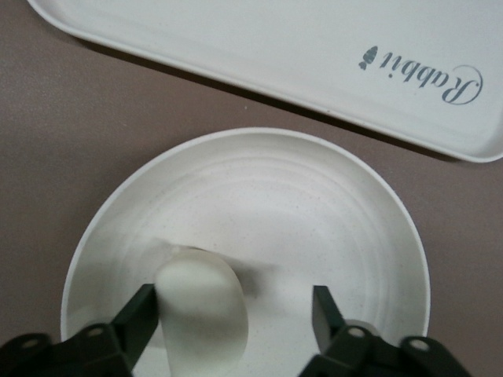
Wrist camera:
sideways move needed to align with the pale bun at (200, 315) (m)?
Left 0.014 m
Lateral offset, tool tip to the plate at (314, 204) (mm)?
Right 46 mm
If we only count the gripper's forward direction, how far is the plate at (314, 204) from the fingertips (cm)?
1.9 cm
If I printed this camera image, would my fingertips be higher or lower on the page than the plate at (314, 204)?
Lower
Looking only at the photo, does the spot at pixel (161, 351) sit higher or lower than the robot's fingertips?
Lower
